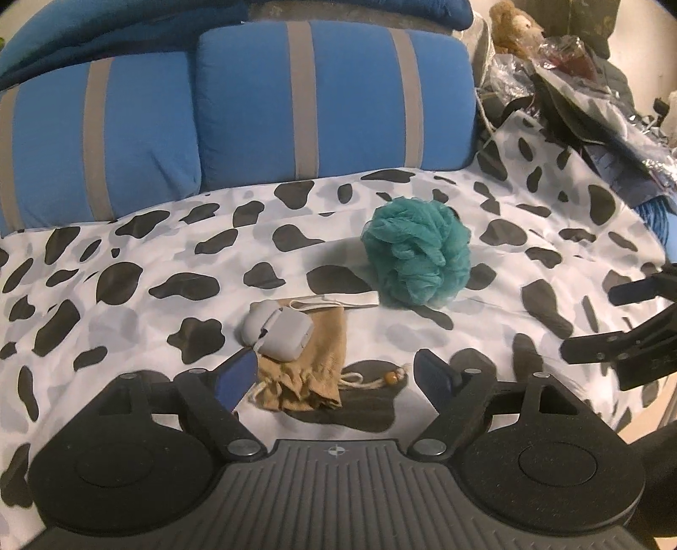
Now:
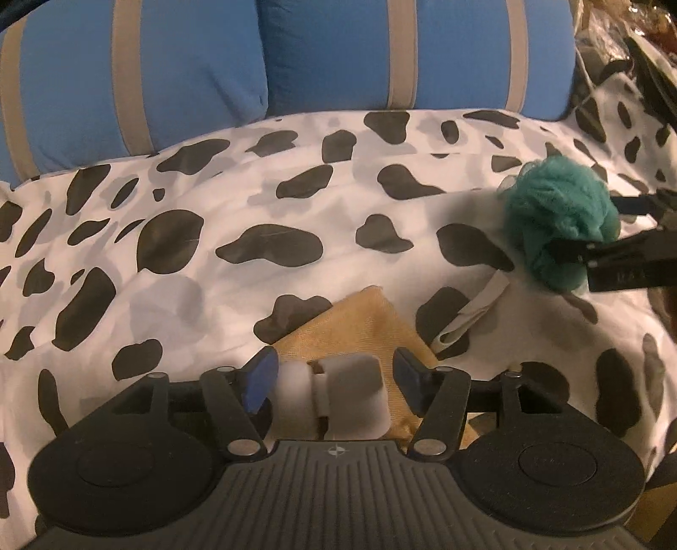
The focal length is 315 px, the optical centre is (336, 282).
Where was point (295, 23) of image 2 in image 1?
[219, 113]
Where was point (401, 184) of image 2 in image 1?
[290, 240]
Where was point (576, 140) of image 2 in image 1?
[477, 183]
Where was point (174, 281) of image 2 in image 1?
[119, 310]
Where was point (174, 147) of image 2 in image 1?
[129, 216]
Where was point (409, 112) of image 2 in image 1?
[314, 181]
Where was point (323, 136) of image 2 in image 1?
[236, 206]
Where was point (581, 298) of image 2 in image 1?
[436, 311]
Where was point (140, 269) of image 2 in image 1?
[97, 301]
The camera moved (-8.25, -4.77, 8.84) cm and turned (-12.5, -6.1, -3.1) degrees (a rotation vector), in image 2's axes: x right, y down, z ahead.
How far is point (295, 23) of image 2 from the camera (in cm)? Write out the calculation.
Same point in image 1: (219, 113)
Lens distortion: too large to triangulate
Depth by eye ≈ 31.8 cm
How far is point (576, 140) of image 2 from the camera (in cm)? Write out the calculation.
Same point in image 1: (477, 183)
Lens distortion: too large to triangulate
Depth by eye ≈ 42.7 cm
